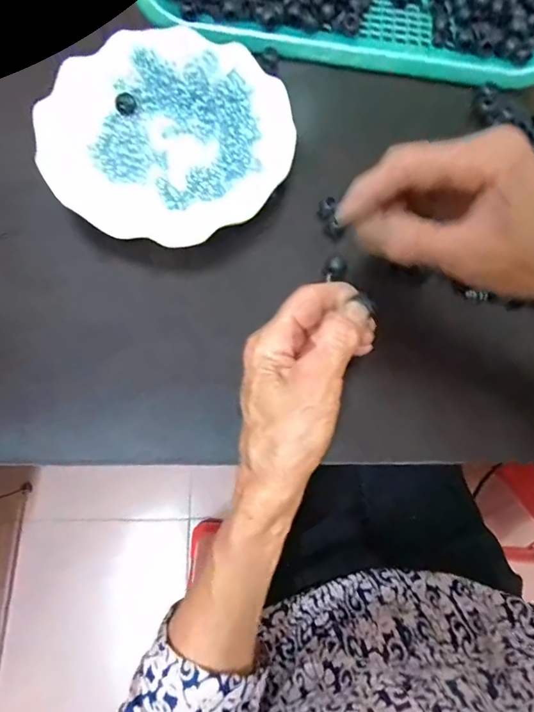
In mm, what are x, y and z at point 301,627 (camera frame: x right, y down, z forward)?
(29, 222, 350)

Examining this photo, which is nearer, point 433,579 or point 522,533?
point 433,579

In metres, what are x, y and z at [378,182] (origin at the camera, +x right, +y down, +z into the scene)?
(0.058, -0.090, 0.223)

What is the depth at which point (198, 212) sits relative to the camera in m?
0.310

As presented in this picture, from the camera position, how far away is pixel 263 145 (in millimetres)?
325

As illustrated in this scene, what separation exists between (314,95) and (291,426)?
303 millimetres

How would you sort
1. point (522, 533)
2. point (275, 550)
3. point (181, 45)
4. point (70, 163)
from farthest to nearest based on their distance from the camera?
point (522, 533) > point (181, 45) > point (70, 163) > point (275, 550)

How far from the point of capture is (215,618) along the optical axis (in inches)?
9.89

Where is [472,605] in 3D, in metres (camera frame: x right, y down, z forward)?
(0.159, 0.193, 0.332)

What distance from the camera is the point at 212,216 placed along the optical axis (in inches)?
12.16

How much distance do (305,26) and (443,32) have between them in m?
0.119

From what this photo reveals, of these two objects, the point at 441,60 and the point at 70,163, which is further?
the point at 441,60

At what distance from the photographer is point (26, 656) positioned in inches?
57.26

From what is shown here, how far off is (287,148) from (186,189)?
0.266 ft

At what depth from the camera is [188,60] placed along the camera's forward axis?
0.343 metres

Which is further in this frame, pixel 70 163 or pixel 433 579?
pixel 433 579

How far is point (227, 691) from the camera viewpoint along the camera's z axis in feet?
0.821

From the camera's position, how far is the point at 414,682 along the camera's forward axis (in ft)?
0.864

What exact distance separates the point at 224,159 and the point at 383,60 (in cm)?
16.9

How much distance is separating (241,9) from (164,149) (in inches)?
5.61

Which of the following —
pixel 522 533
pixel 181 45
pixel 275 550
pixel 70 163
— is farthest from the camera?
pixel 522 533

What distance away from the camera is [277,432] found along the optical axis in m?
0.225

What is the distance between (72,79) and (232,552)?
0.357 metres
